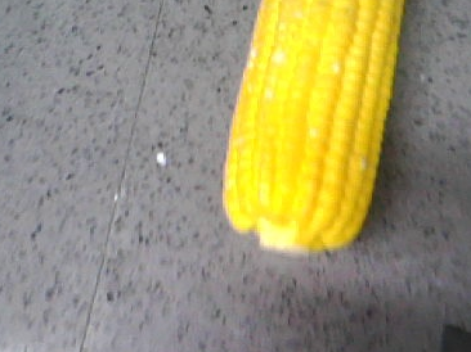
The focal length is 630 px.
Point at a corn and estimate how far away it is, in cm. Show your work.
Pixel: (317, 86)
Edges: (245, 73), (389, 100)
Size in pixels = √((389 - 245)² + (100 - 73)²) = 147 px
Actual size ≈ 4.9 cm
Distance = focal length × actual size / size in pixels = 630 × 4.9 / 147 = 21.0 cm
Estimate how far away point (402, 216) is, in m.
0.236
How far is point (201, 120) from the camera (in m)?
0.246
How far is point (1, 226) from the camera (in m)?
0.243
